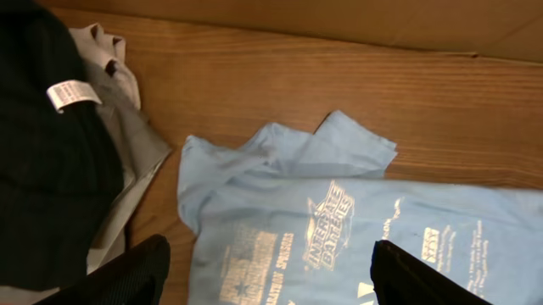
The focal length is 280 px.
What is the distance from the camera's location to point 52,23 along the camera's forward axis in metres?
0.24

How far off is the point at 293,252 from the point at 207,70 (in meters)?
0.26

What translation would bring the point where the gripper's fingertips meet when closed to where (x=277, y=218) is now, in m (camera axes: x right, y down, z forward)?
(0.007, 0.047, 0.245)

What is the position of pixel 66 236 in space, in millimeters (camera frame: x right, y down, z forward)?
(-172, 70, 228)

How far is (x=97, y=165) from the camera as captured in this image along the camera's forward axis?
0.757 feet

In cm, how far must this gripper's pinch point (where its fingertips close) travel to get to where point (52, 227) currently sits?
22.2

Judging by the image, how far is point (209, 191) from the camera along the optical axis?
33.9 centimetres

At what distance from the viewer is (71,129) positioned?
221mm

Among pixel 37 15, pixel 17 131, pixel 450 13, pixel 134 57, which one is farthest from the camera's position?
pixel 134 57

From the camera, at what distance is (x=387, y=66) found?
37.5 centimetres

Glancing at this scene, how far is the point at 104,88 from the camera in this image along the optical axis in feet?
0.89

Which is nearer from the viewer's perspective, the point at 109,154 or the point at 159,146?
the point at 109,154

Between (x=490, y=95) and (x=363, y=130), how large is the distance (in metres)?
0.19

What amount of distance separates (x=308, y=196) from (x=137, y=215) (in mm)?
209

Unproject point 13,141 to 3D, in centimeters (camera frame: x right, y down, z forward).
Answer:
(-19.9, -0.9, 21.0)

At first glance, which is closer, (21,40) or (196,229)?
(21,40)

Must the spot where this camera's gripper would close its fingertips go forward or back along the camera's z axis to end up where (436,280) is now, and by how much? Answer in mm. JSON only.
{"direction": "back", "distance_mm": 30}

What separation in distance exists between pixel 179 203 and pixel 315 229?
169 millimetres

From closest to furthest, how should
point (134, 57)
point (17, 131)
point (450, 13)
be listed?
1. point (17, 131)
2. point (450, 13)
3. point (134, 57)

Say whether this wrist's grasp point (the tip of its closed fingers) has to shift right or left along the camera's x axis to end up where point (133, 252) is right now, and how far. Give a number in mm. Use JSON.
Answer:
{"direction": "left", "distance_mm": 38}

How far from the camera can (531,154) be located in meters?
0.37

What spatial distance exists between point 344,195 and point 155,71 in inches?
11.42

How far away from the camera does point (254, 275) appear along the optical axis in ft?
1.08

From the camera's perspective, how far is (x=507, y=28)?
32.9 cm

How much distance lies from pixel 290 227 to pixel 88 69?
27.7 centimetres

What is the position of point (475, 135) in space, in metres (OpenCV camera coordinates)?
(0.275, -0.023, 0.369)
